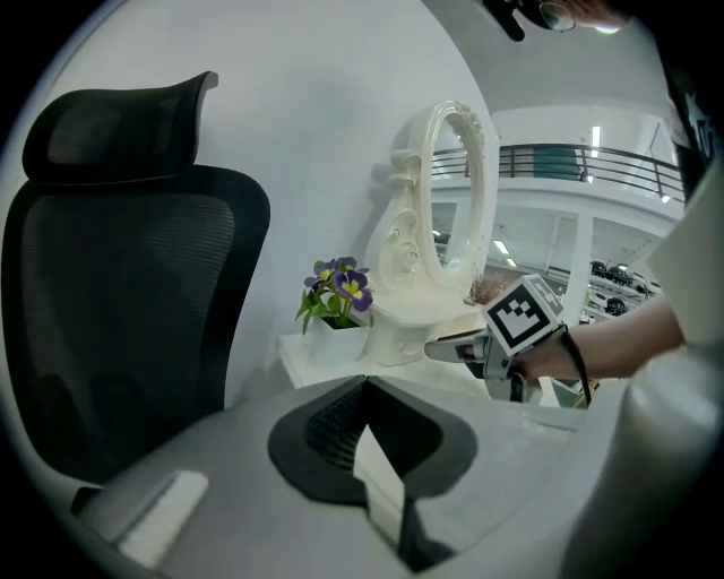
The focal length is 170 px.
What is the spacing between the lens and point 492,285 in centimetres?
74.7

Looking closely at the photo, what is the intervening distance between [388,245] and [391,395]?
303 mm

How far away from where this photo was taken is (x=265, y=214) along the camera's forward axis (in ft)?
0.581

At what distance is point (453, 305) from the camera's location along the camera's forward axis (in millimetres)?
494

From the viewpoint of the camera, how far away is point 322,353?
0.753ft

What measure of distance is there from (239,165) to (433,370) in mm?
500

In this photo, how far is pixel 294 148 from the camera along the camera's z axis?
0.834ft

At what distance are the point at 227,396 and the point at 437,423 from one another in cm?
43.8

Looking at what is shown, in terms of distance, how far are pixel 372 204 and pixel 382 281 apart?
0.192 metres

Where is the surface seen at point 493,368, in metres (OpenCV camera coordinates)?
(0.155, 0.092, 0.163)

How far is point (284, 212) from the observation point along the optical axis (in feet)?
0.928

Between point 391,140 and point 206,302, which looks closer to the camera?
point 206,302

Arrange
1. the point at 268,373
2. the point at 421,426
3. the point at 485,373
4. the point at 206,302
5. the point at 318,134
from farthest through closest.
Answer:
1. the point at 268,373
2. the point at 318,134
3. the point at 485,373
4. the point at 206,302
5. the point at 421,426

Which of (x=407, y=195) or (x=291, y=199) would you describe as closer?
(x=291, y=199)

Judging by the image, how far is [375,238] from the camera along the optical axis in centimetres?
34.4

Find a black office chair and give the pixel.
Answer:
(125, 283)

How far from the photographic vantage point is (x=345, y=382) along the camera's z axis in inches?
3.72

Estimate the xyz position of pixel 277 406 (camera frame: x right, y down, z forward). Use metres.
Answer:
(-0.039, 0.053, 0.064)
